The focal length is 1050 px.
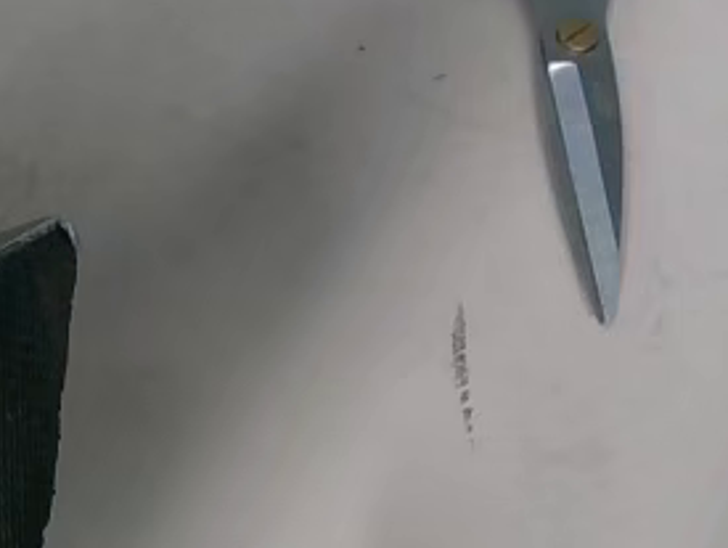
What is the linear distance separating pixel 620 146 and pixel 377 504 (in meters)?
0.10

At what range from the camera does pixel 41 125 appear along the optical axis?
22.3 centimetres

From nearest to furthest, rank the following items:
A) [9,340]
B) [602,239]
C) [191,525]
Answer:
[9,340] → [191,525] → [602,239]

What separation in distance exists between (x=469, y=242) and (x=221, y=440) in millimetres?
69

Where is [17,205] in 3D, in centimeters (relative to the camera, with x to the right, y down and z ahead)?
(-7.3, -1.4, 21.5)

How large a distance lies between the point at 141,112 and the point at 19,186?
3.1 cm

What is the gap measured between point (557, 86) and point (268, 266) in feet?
0.28

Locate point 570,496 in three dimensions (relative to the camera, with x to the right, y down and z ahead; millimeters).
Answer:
(40, 43, 210)

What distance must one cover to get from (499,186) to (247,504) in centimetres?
9.0

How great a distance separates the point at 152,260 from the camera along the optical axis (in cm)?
21.5

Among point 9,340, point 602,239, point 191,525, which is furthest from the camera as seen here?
point 602,239

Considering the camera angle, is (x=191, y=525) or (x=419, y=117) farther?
(x=419, y=117)

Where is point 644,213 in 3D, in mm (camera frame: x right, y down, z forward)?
(63, -14, 240)

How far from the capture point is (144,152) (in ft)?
0.74

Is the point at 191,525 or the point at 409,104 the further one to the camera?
the point at 409,104

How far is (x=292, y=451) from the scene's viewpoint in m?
0.20

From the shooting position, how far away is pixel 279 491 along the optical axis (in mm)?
201

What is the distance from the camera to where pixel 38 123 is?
0.733 feet

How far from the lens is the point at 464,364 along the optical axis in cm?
21.8

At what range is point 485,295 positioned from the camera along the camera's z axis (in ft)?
0.74

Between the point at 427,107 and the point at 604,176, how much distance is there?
44mm

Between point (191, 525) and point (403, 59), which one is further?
point (403, 59)

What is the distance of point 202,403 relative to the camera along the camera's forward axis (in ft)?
0.67
